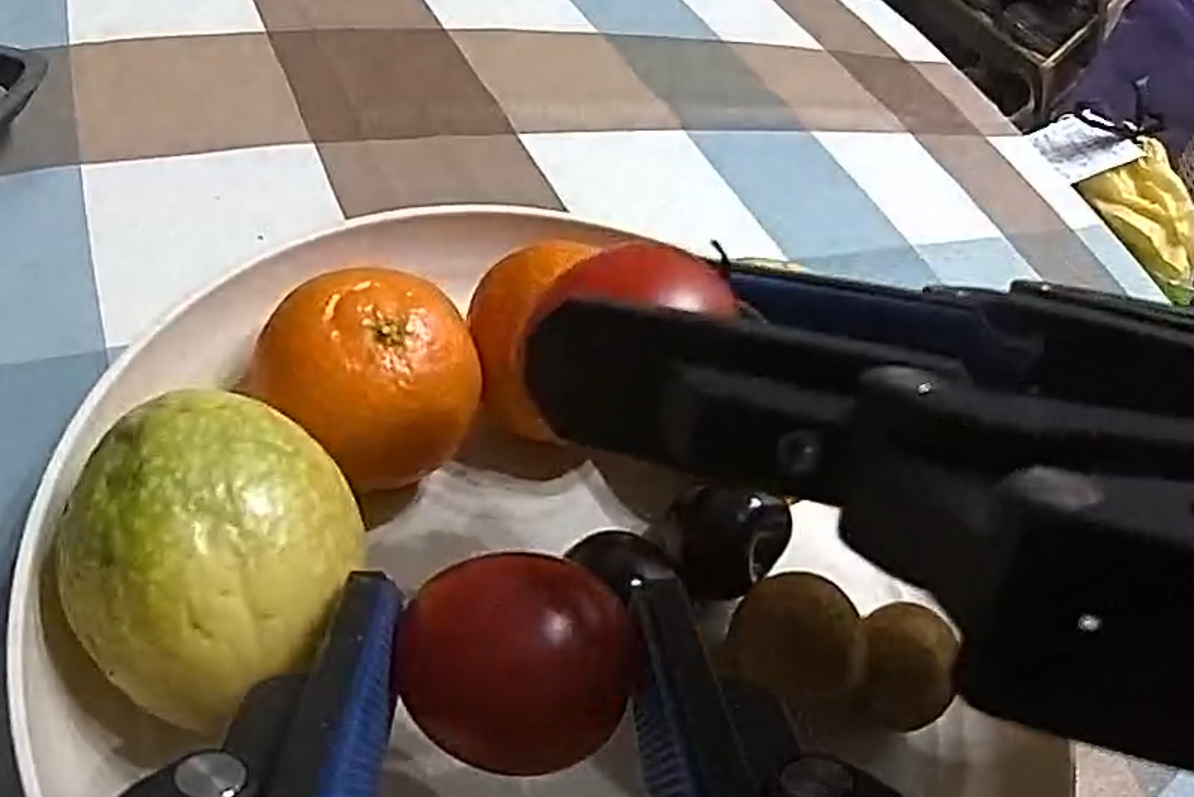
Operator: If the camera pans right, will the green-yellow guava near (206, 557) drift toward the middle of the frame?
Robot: no
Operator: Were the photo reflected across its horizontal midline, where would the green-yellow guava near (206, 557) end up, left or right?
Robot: left
